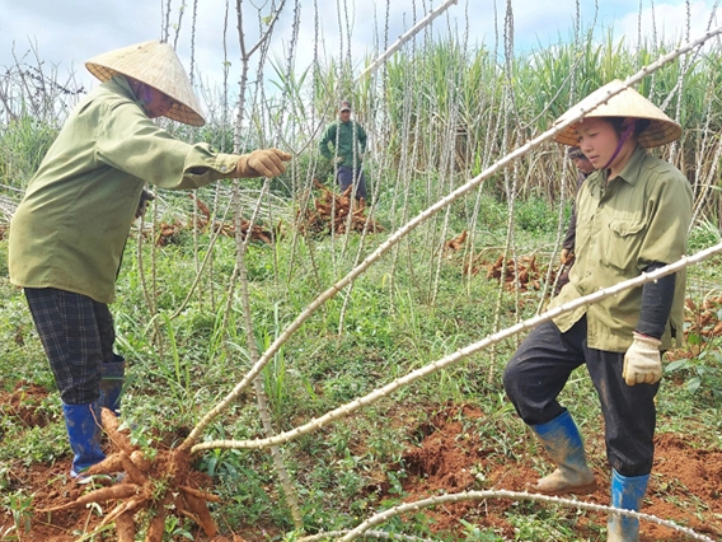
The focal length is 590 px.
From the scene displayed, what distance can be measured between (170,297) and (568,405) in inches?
96.9

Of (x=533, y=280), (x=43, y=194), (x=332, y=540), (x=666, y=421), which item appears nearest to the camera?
(x=332, y=540)

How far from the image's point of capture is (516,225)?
23.9 feet

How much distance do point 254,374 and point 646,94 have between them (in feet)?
21.7

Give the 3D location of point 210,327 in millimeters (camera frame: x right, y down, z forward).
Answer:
(-841, 316, 3320)

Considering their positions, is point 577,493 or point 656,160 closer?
point 656,160

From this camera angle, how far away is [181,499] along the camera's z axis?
1.55 m

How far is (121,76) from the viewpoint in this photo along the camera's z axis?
1.98 meters

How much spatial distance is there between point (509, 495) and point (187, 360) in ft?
6.09

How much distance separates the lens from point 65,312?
198 centimetres

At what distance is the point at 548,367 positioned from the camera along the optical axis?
6.57 ft

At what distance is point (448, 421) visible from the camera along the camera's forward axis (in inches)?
105

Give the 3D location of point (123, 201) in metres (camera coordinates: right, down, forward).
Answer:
(-0.79, -0.23, 1.99)

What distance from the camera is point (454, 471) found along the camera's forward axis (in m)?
2.27

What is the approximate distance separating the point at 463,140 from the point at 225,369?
7.19 meters

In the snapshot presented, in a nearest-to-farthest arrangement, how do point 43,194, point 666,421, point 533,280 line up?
point 43,194, point 666,421, point 533,280

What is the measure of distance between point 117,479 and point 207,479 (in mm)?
289

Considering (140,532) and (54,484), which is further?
(54,484)

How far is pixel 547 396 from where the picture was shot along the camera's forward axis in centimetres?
204

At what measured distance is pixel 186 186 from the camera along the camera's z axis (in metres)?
1.49

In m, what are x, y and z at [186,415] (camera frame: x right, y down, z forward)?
(-0.67, 0.55, 2.28)

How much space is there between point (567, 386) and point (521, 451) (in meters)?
0.67

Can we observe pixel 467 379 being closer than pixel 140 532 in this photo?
No
